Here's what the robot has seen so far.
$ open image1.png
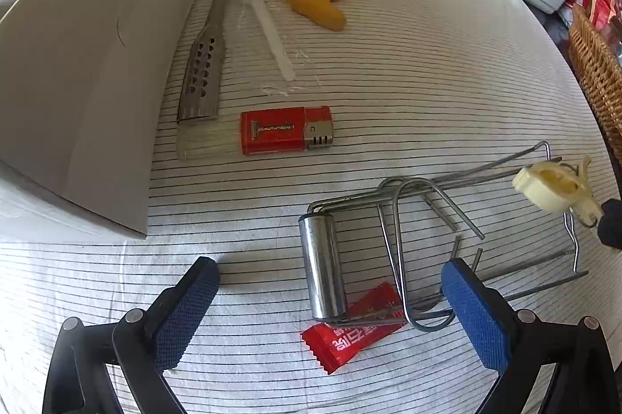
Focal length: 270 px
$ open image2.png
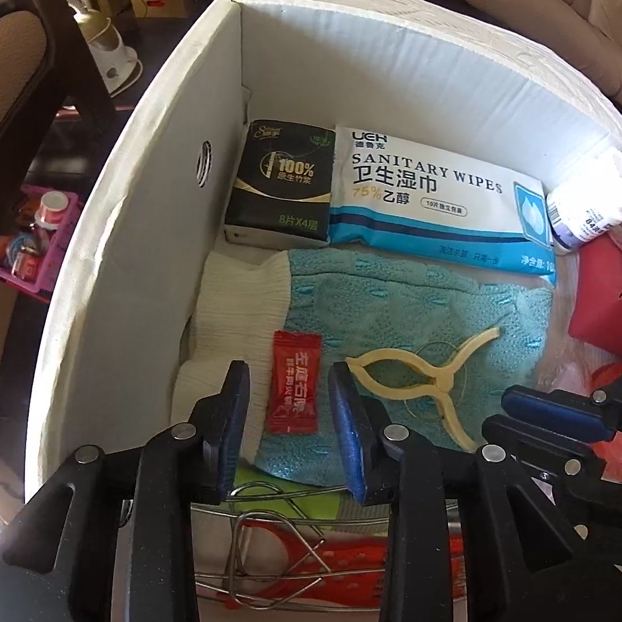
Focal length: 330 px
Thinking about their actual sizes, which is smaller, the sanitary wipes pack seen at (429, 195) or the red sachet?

The red sachet

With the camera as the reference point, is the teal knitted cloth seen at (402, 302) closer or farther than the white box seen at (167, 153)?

Farther

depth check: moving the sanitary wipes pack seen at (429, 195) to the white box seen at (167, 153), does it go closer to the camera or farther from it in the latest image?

Closer

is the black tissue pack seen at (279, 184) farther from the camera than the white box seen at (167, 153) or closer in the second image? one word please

Farther

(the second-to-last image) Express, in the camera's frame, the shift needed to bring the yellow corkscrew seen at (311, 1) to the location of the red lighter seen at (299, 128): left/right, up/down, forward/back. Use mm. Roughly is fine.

Left by 2mm, down by 105mm, back by 33mm

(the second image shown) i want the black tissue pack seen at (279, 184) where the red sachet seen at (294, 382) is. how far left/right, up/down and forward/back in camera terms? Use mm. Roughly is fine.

Right by 7mm, down by 96mm, back by 17mm

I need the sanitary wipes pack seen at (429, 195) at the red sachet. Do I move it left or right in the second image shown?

Left

